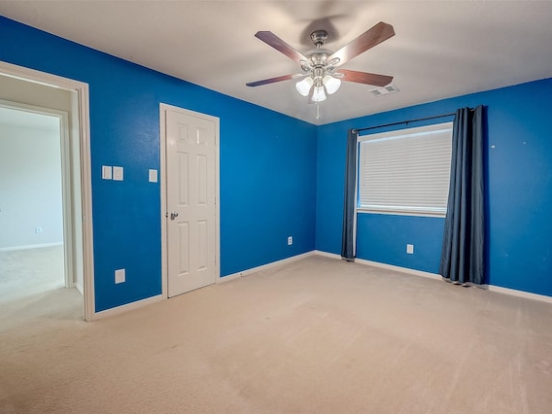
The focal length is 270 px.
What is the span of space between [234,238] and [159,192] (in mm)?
1210

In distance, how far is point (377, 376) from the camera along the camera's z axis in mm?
1720

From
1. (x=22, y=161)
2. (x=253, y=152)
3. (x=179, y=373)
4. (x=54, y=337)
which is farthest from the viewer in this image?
(x=22, y=161)

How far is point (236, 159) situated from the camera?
365cm

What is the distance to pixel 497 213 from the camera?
10.6 ft

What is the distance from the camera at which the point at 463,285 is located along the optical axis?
3.37 meters

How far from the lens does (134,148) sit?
2695 millimetres

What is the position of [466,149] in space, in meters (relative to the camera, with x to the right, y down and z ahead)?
(2.38, -0.72, 3.29)

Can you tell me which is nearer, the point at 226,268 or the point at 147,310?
the point at 147,310

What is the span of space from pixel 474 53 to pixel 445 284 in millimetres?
2648

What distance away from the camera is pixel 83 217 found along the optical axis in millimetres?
2412

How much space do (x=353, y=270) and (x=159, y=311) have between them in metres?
2.72

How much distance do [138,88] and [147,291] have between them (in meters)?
2.09

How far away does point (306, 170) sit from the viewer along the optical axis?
15.9ft

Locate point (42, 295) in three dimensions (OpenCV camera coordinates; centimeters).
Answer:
(-262, 100, 300)

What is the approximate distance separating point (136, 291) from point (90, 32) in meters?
2.35

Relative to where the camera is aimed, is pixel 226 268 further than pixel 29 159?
No

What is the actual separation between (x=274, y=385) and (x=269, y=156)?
3120 mm

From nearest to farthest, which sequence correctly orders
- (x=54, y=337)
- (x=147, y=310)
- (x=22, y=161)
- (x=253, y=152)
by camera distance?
(x=54, y=337), (x=147, y=310), (x=253, y=152), (x=22, y=161)

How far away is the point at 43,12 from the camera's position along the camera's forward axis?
1.90 metres

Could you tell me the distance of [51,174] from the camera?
5940 mm

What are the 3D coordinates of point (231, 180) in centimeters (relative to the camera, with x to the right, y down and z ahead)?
(-60, -36, 362)
